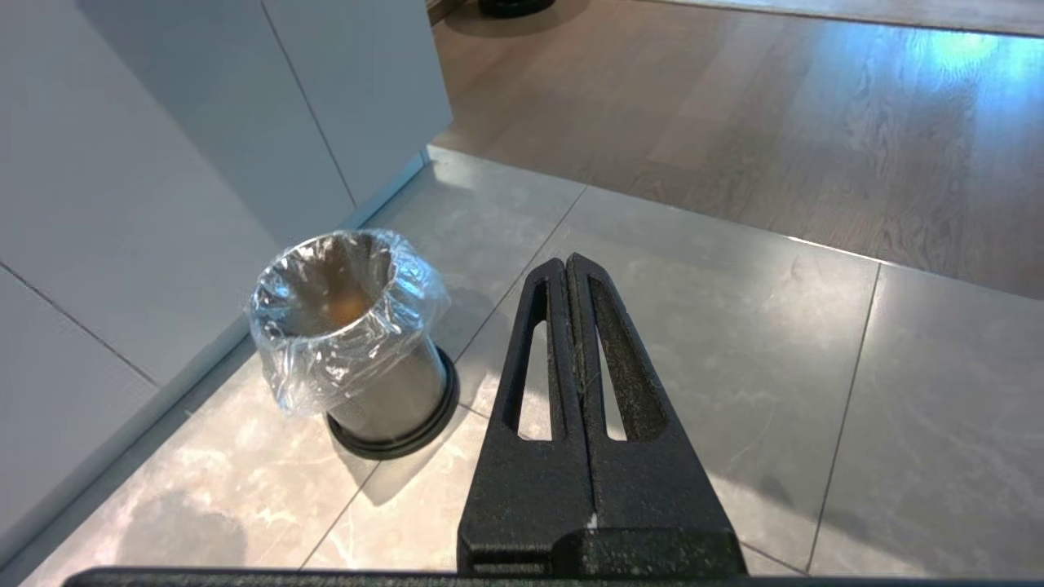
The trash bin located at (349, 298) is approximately 21 centimeters in width.
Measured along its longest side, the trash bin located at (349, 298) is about 35 centimeters.
